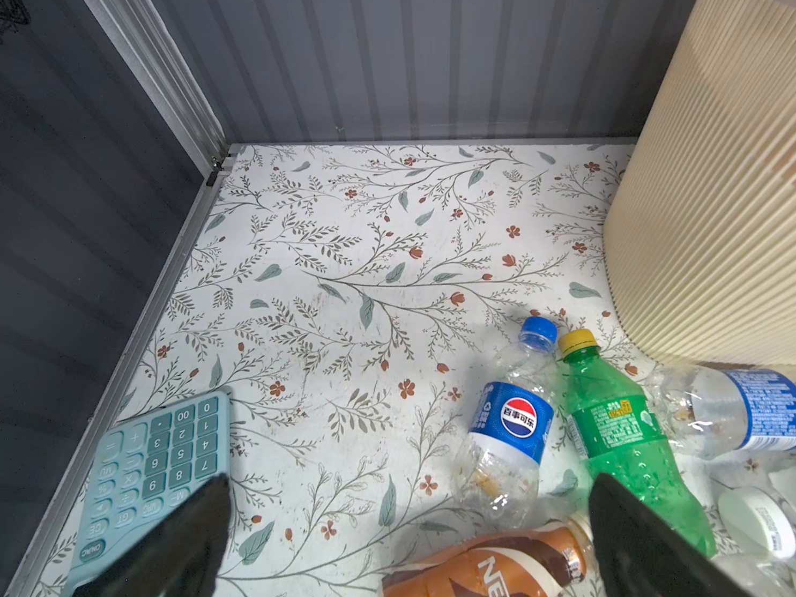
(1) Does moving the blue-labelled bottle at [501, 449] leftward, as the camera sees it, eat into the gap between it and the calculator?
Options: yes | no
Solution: yes
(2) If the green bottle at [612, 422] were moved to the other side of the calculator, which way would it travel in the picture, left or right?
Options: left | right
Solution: left
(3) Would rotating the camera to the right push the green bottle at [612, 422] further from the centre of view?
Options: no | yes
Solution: no
